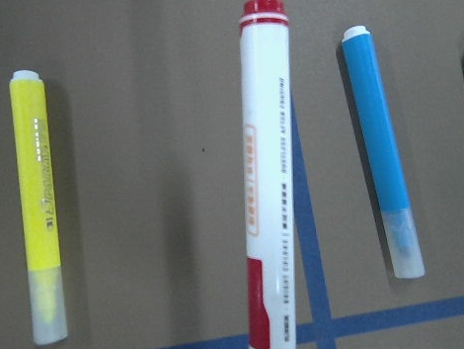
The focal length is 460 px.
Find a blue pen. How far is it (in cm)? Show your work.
Location: (356, 44)
Edges: (354, 27), (410, 277)
Span in the image = sqrt((410 - 354)^2 + (277 - 27)^2) = 256 px
Real span ≈ 14.9 cm
Distance = focal length * real span / span in the image = 460 * 14.9 / 256 = 26.8 cm
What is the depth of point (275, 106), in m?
0.140
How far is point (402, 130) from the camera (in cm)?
28.1
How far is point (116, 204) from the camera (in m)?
0.259
